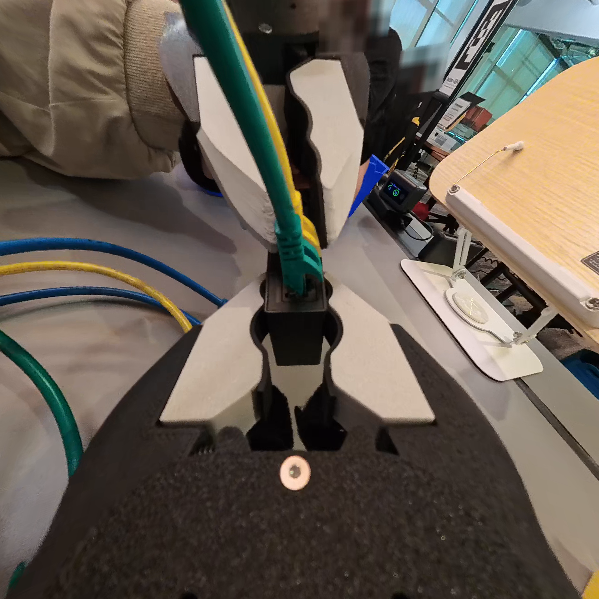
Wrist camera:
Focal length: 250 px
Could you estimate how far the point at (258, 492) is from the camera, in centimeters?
4.7 cm
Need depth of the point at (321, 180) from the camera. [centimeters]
9.6 cm
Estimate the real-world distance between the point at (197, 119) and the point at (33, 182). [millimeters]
256 mm
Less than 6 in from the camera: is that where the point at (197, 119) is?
yes
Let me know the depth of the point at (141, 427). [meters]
0.062 m
